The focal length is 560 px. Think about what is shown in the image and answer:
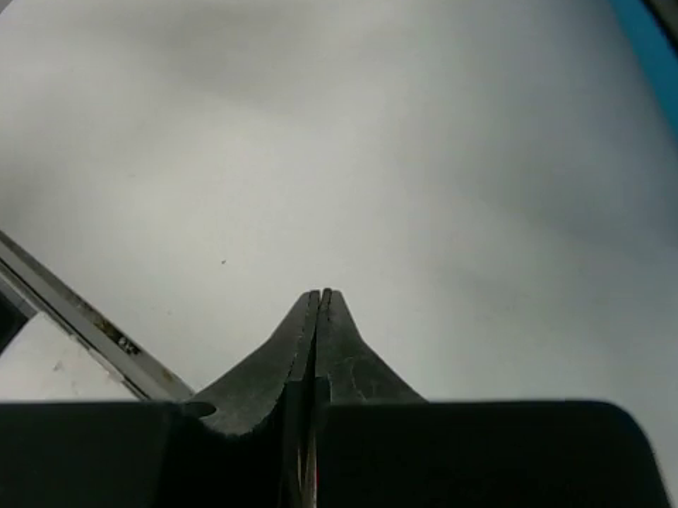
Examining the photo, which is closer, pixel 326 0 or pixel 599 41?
pixel 599 41

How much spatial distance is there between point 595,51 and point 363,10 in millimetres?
164

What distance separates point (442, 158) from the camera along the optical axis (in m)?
0.313

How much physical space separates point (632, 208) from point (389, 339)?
13.7 cm

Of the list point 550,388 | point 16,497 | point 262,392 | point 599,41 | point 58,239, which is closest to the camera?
point 16,497

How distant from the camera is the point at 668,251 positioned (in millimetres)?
252

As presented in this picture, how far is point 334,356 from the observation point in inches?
3.82

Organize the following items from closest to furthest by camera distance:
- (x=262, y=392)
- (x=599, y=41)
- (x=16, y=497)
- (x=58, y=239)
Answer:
(x=16, y=497) → (x=262, y=392) → (x=599, y=41) → (x=58, y=239)

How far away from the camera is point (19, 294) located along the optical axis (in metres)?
0.384

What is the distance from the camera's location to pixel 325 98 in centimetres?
36.2

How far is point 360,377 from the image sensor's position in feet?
0.284

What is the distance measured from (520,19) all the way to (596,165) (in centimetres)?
11.9

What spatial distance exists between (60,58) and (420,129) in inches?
14.44

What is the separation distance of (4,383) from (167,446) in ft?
1.281

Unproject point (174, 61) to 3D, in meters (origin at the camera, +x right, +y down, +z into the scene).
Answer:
(-0.134, -0.157, 0.435)

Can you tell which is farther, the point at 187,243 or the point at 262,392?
the point at 187,243

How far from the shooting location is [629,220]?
0.263m

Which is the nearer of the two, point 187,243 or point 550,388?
point 550,388

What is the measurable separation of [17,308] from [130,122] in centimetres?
16.0

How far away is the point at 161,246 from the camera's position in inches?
14.02

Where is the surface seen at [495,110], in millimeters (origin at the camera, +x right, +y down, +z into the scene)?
(91, -84, 315)

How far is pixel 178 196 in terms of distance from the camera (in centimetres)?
37.0

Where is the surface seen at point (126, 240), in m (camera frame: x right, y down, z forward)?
(-0.144, -0.010, 0.369)
